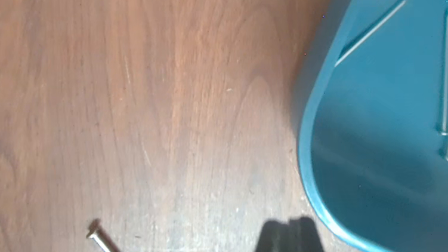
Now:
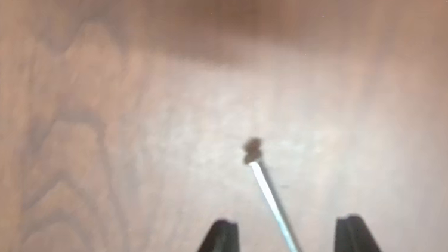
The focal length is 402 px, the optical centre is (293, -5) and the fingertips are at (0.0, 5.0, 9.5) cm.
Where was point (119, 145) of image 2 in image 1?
[17, 231]
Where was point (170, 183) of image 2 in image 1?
[57, 251]
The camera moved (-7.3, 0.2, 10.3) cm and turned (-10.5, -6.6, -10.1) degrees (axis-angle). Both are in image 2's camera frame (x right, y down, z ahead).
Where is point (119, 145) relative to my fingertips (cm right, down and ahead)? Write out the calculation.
Match in image 1: (17, 231)
Lens distortion: small, but non-square pixels can throw off triangulation
Depth ≈ 13.7 cm
Right of the camera ≈ -5.9 cm
Down from the camera ≈ 4.8 cm
Offset = (right, down, depth) - fingertips = (-5.9, 4.8, 13.7) - (0.0, 5.0, 9.5) = (-5.9, -0.2, 4.2) cm
Would the fingertips close on that exact spot? no
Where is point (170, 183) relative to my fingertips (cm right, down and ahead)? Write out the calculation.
Match in image 1: (57, 251)
Lens distortion: small, but non-square pixels can throw off triangulation
Depth ≈ 14.3 cm
Right of the camera ≈ -4.4 cm
Down from the camera ≈ 6.3 cm
Offset = (right, down, depth) - fingertips = (-4.4, 6.3, 14.3) - (0.0, 5.0, 9.5) = (-4.4, 1.3, 4.8) cm
Would the fingertips close on that exact spot? no
